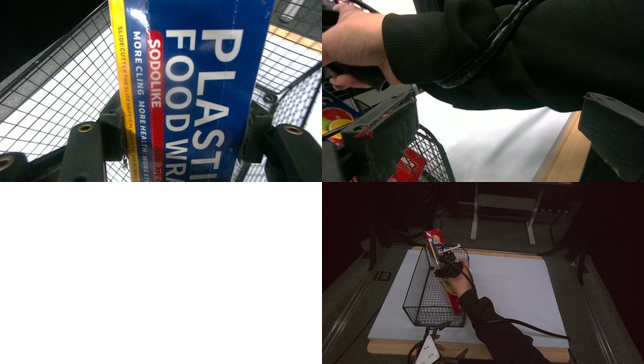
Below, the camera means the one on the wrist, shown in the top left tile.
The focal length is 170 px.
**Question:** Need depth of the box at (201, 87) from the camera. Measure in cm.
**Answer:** 5.9 centimeters.

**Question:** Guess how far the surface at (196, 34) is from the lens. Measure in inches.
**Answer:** 2.1 inches.

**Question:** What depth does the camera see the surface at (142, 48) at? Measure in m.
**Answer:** 0.053 meters.

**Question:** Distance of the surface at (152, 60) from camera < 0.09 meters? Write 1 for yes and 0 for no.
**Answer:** 1

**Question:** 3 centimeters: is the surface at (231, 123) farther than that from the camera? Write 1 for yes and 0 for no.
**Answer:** 1

